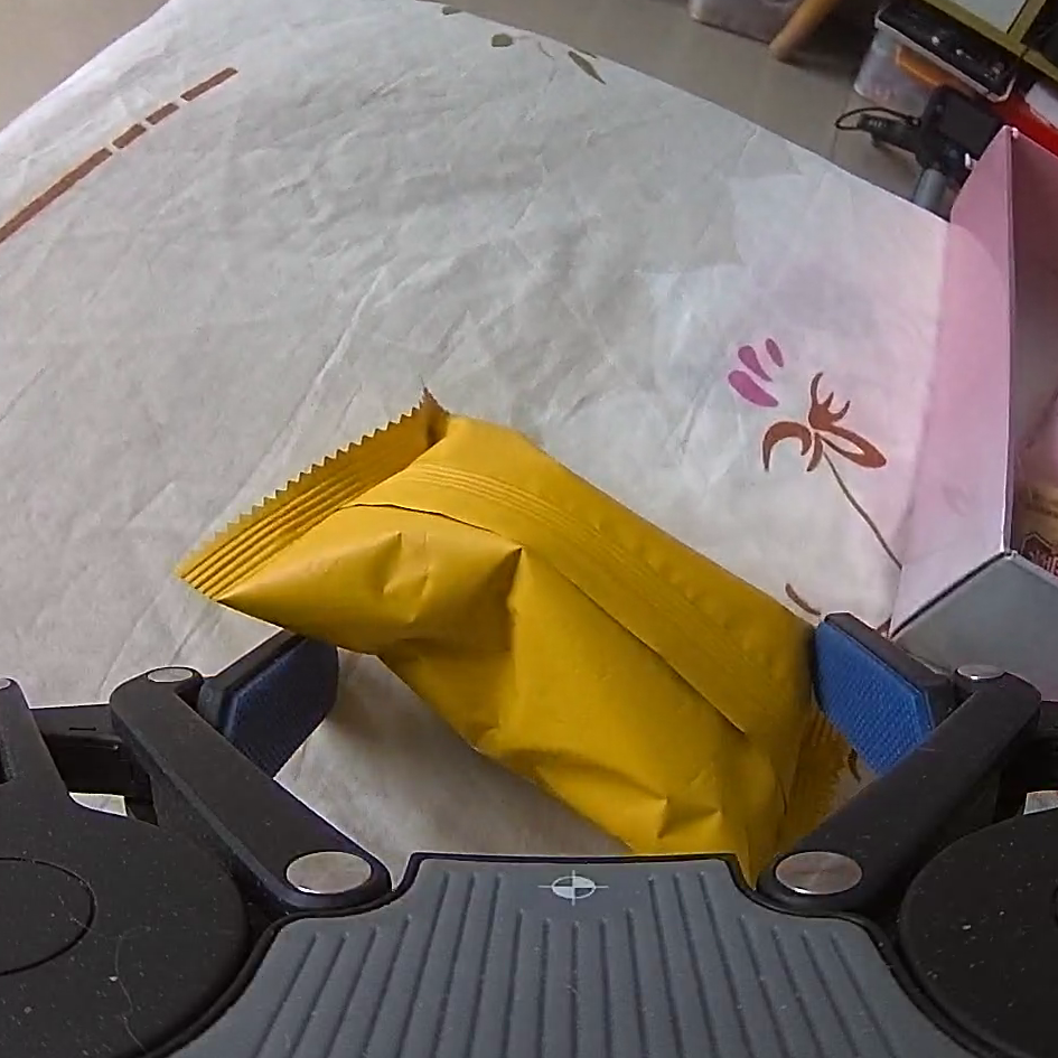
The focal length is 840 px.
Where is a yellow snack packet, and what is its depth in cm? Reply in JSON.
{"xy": [533, 616], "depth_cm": 12.1}
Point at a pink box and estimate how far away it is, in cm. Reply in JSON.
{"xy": [970, 370], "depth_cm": 20.9}
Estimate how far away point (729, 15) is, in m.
0.978
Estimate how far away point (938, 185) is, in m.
0.794
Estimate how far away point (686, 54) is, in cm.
93.3
